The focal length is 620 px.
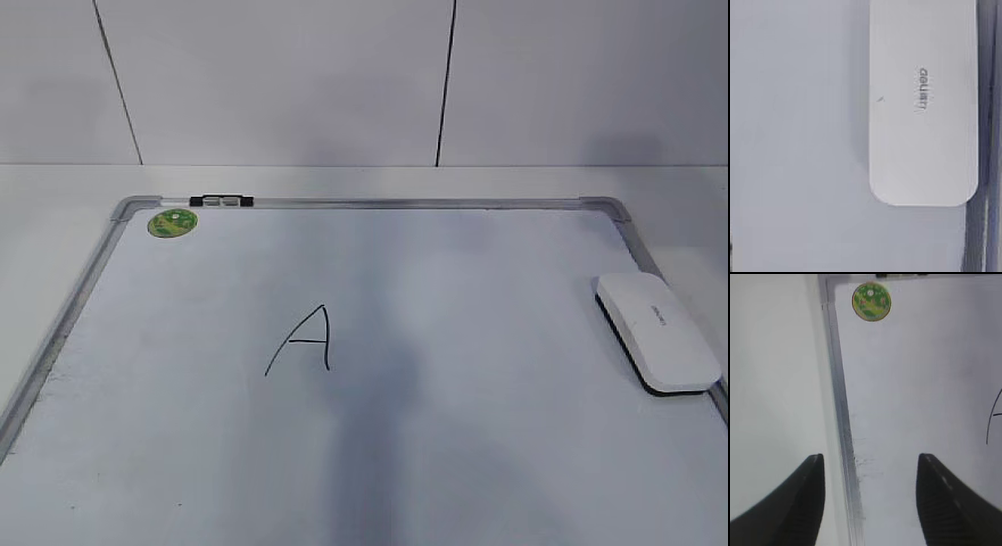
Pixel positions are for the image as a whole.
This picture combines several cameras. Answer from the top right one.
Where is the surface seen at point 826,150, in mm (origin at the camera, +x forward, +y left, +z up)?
(378, 24, -9)

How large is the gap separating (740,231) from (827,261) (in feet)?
0.18

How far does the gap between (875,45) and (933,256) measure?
0.13 metres

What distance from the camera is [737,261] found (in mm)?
378

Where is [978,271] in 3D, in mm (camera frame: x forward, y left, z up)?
(361, -66, -79)

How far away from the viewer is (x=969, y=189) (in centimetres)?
34.0

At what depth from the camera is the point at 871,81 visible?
34.7 centimetres

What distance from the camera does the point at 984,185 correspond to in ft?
1.20

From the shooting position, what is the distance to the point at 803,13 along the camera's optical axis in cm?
38.5

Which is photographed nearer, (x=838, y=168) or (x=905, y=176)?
(x=905, y=176)

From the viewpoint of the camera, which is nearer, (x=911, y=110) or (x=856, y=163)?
(x=911, y=110)

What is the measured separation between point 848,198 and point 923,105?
7.6 cm

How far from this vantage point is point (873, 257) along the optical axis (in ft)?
1.22

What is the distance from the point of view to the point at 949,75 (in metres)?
0.34

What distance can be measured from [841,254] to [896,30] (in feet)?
0.45

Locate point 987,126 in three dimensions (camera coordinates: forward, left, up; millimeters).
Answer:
(373, -74, 6)

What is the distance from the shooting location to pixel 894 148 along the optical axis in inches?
13.52

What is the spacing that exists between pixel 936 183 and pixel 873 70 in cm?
7.3

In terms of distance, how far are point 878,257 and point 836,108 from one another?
0.09 metres

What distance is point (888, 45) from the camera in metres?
0.35
